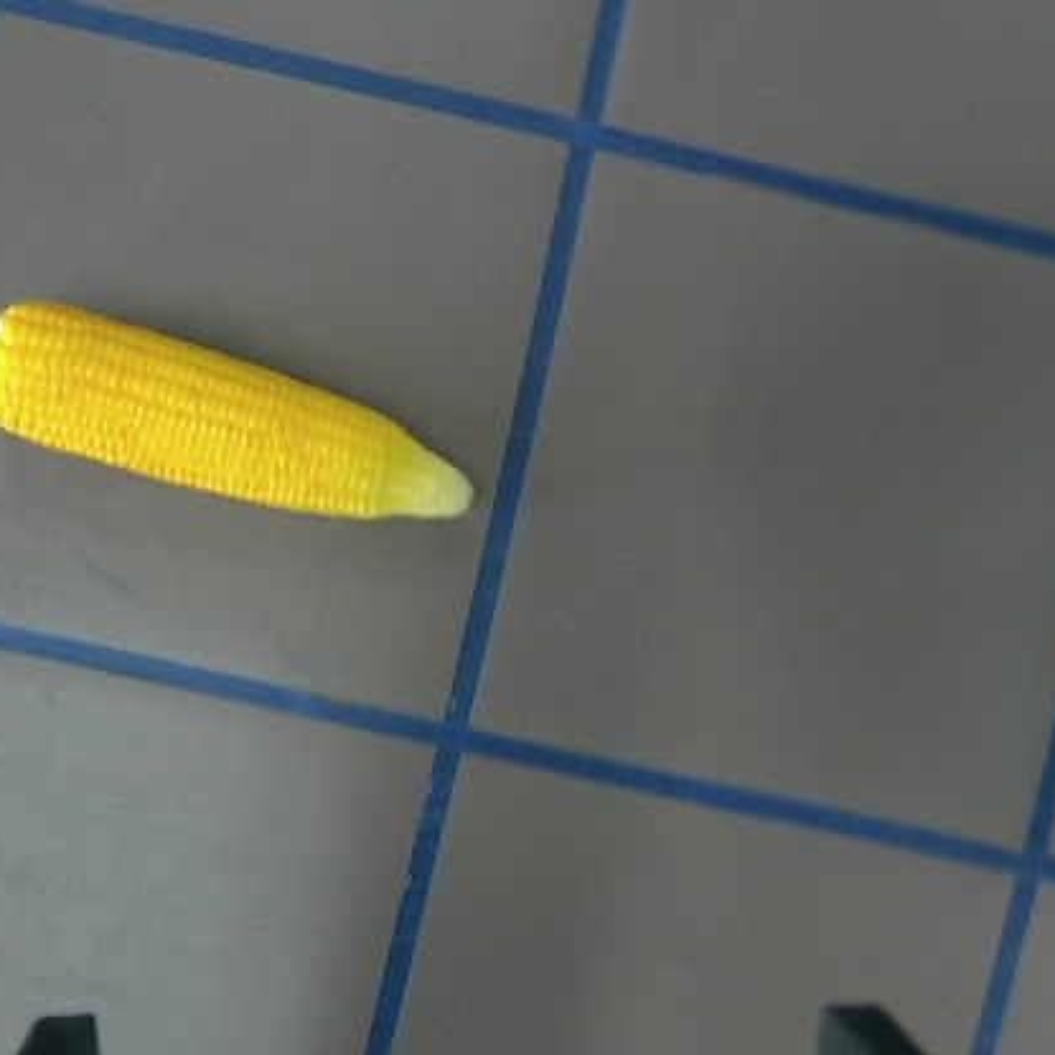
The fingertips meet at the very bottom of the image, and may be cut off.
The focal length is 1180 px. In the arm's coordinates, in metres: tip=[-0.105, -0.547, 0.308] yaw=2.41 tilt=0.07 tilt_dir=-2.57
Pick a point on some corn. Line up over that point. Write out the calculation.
Corn: pixel (82, 382)
Spot straight below the gripper: (376, 728)
Gap right in the image ~ -0.105 m
Gap up in the image ~ 0.130 m
Image right, in the arm's axes = (cos(yaw), sin(yaw)) = (cos(2.41), sin(2.41)) = (-0.744, 0.668)
Image up, in the arm's axes = (-sin(yaw), cos(yaw)) = (-0.668, -0.744)
Move = gap right * image right + gap up * image up = -0.105 * (-0.744, 0.668) + 0.130 * (-0.668, -0.744) = (-0.009, -0.167) m
New position = tip + move = (-0.105, -0.547) + (-0.009, -0.167) = (-0.114, -0.714) m
Distance to move = sqrt((-0.009)**2 + (-0.167)**2) = 0.167 m
Lined up before the move (within 0.02 m)? 0.167 >= 0.02, so no
